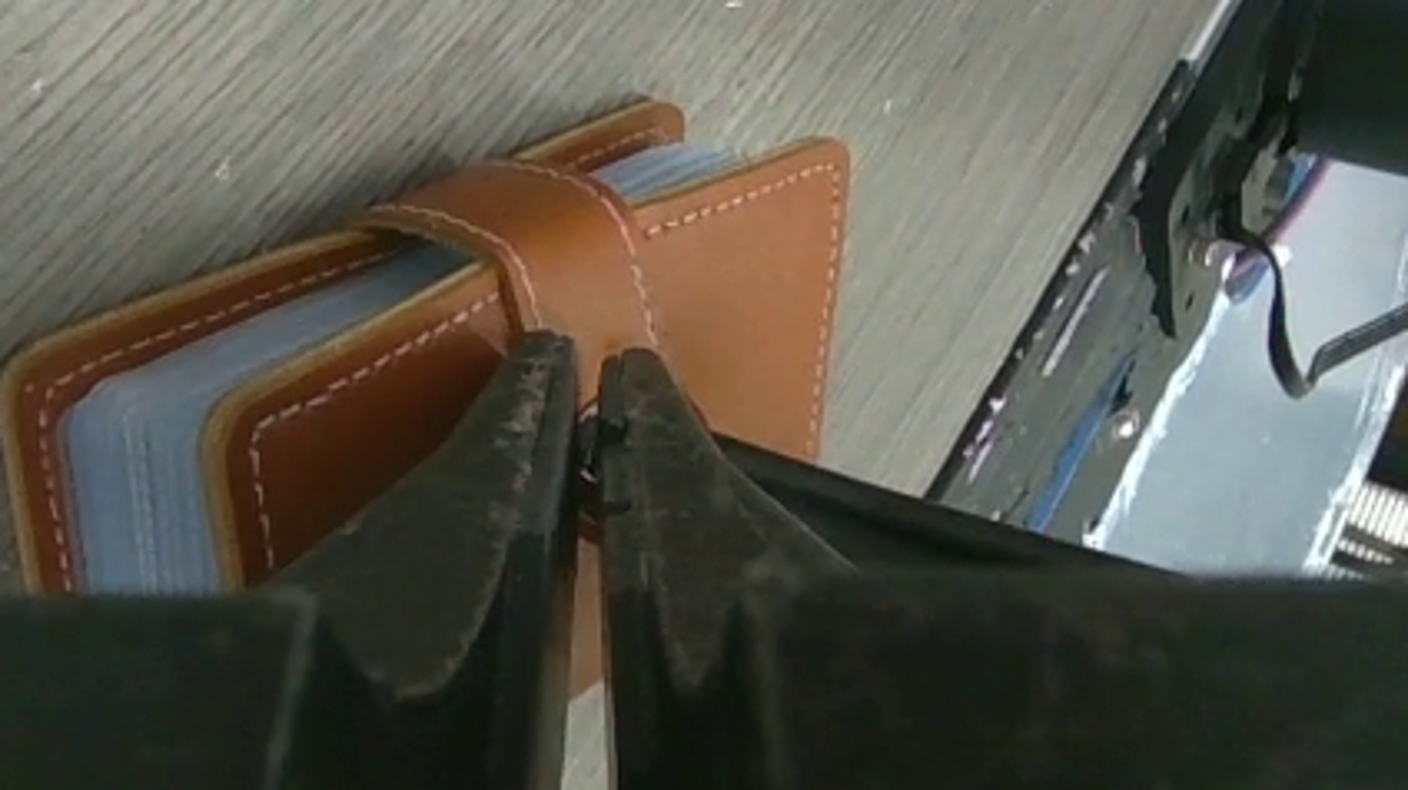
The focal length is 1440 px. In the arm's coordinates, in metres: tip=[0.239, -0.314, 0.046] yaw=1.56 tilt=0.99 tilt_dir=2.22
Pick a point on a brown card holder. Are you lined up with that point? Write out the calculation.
Brown card holder: at (685, 273)
Going straight down, the gripper lands at: (368, 276)
Offset right in the picture ≈ 0.024 m
Offset up in the picture ≈ 0.000 m
Picture right, in the arm's axes = (cos(yaw), sin(yaw)) = (cos(1.56), sin(1.56)) = (0.011, 1.000)
Picture up, in the arm's axes = (-sin(yaw), cos(yaw)) = (-1.000, 0.011)
Move = offset right × picture right + offset up × picture up = 0.024 × (0.011, 1.000) + 0.000 × (-1.000, 0.011) = (0.000, 0.024) m
Target = tip + move = (0.239, -0.314) + (0.000, 0.024) = (0.239, -0.290) m
Length of the move = √(0.000² + 0.024²) = 0.024 m
Lined up (within 0.02 m)? 0.024 ≥ 0.02, so no
